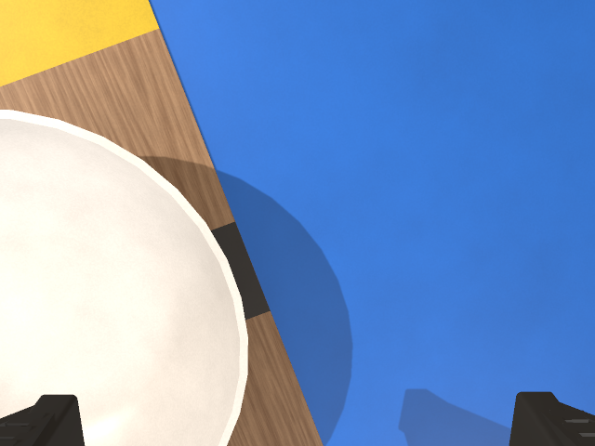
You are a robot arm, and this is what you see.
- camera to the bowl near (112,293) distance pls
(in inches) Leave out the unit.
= 8.8
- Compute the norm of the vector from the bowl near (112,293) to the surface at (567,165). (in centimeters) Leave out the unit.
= 21.0
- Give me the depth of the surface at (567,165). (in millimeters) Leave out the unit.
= 233
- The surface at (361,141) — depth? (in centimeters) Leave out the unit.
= 22.5
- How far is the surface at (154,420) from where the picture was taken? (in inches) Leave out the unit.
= 8.7
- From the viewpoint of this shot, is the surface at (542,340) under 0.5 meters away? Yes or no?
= yes
